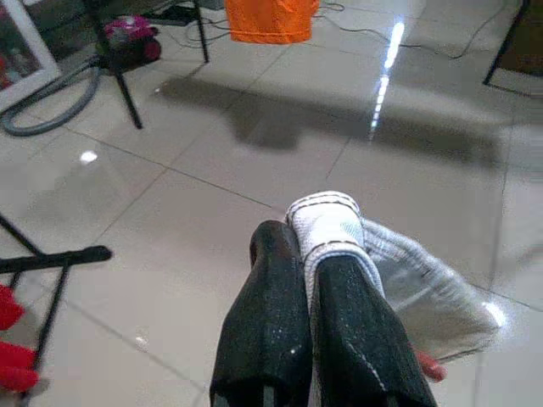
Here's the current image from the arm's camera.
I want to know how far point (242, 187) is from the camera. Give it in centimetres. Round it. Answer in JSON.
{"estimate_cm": 108}
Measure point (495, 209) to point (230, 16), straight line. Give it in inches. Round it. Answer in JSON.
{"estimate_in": 34}
